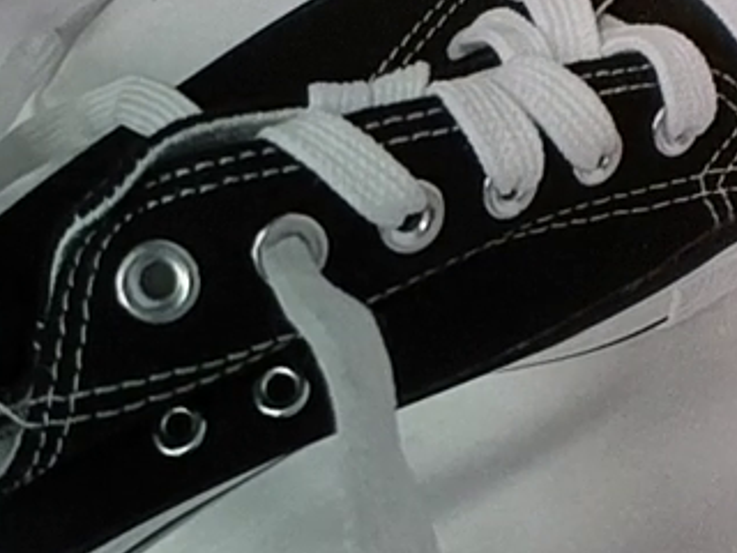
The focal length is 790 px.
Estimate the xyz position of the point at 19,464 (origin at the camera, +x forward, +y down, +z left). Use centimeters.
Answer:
(9.2, 2.4, 4.4)

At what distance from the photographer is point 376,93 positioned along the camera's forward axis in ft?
0.347

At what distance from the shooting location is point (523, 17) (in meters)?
0.123

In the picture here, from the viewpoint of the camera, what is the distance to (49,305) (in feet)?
0.305

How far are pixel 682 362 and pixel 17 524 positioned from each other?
0.126 meters

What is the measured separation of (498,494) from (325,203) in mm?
73

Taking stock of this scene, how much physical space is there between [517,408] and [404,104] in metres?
0.070

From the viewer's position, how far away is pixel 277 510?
0.469 feet

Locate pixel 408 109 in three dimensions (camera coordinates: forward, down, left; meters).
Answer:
(0.102, -0.021, -0.006)

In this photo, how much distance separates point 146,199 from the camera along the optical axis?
0.304 feet

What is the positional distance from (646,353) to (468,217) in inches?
2.49

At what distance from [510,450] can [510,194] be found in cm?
5.6

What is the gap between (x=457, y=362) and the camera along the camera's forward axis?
0.403 ft

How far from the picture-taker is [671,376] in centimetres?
15.0

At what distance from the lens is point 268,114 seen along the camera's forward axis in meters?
0.099

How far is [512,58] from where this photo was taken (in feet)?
0.365

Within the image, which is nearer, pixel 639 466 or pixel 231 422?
pixel 231 422

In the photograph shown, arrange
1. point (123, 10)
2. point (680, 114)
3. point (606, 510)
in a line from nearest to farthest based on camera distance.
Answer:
point (680, 114), point (606, 510), point (123, 10)

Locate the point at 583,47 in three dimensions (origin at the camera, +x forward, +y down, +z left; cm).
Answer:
(11.7, -3.5, -3.4)

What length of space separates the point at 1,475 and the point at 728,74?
126 mm

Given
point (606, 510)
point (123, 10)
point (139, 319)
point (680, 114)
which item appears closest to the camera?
point (139, 319)

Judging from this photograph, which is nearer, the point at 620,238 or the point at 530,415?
the point at 620,238

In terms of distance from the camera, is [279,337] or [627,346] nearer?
[279,337]
